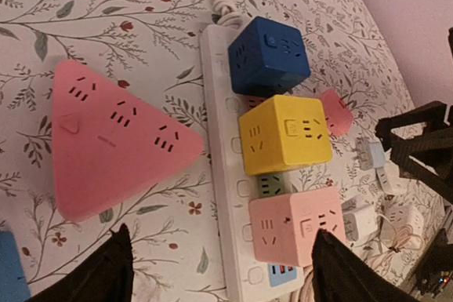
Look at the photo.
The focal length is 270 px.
Vertical direction in the photo, the white plug near <360, 220> to the pink socket block near <117, 146>: up.
Judged by distance to the camera, the pink socket block near <117, 146> versus the white plug near <360, 220> is closer.
In image coordinates, the pink socket block near <117, 146> lies on the following side of the gripper: left.
Since the white plug near <360, 220> won't move, the pink socket block near <117, 146> must go to the right in the image to meet it.
